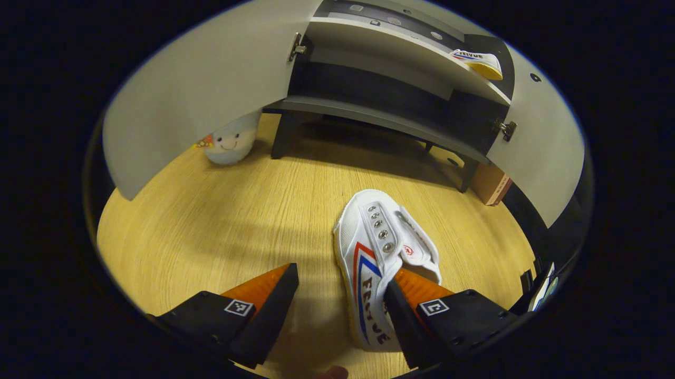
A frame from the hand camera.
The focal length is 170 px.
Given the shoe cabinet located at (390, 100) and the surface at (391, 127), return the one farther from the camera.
shoe cabinet located at (390, 100)
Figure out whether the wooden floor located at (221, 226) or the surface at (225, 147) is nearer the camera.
wooden floor located at (221, 226)
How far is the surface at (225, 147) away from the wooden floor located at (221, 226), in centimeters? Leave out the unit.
14.3
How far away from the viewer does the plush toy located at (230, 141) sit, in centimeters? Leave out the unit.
21.4
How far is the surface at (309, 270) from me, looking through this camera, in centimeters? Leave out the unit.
15.8
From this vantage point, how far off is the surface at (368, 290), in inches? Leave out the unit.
4.3
